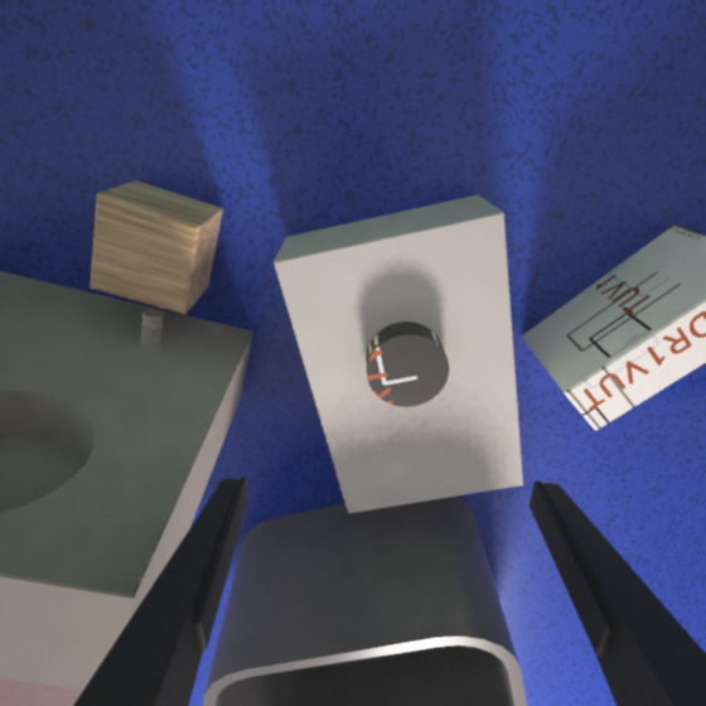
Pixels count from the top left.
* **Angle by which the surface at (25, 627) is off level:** 0 deg
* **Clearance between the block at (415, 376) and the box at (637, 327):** 15 millimeters
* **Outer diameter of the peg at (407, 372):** 32 millimeters
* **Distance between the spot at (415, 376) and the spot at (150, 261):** 110 millimeters
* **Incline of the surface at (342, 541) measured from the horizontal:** 90 deg
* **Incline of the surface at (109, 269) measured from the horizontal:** 0 deg
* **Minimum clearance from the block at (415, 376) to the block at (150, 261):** 29 millimeters
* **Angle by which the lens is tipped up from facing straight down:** 27 deg
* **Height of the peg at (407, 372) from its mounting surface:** 13 millimeters
